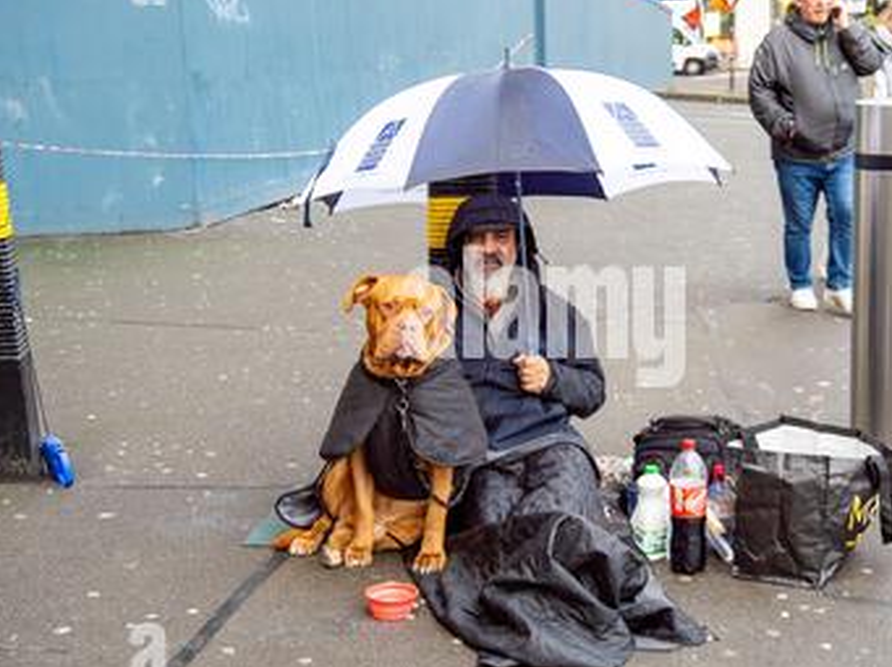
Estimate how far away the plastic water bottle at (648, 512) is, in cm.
448.8
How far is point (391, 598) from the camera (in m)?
4.082
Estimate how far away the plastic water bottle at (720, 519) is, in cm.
462.9
